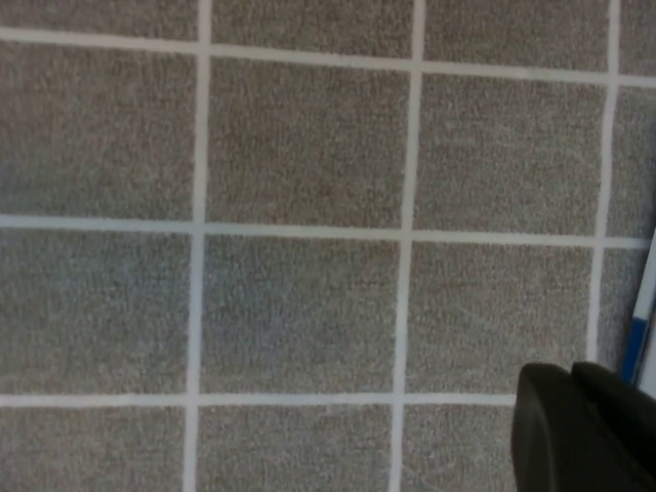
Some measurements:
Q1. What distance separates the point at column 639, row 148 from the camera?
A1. 0.166 m

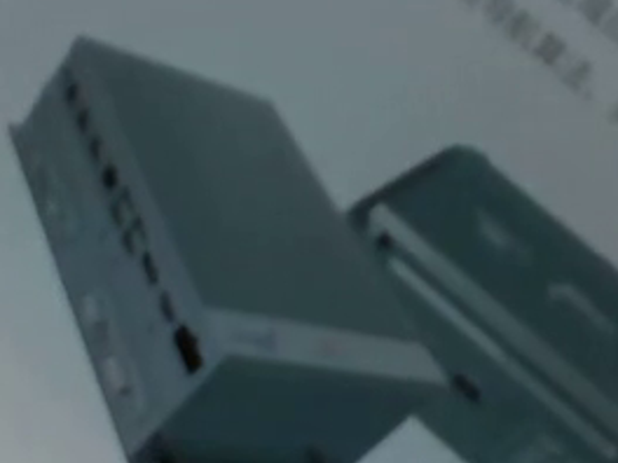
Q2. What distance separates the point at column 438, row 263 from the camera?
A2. 0.140 m

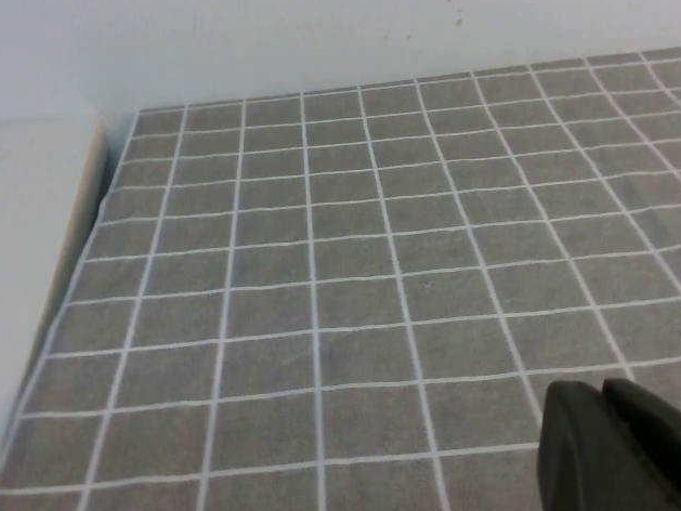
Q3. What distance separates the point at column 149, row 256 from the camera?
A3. 0.392 m

